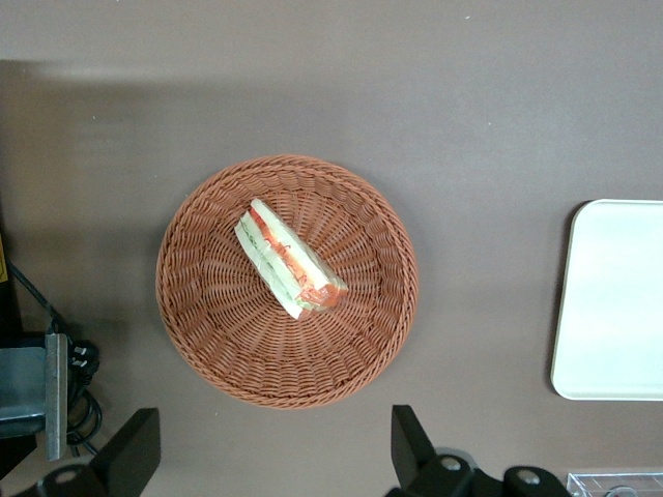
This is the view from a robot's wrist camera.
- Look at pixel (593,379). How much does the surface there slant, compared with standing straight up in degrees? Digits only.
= 89
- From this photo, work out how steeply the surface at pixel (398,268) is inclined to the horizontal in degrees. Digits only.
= 63
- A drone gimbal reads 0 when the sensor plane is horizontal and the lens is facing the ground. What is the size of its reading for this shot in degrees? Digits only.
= 10
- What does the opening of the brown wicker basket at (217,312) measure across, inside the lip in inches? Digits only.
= 10.7
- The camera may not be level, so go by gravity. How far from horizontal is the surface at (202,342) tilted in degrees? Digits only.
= 57
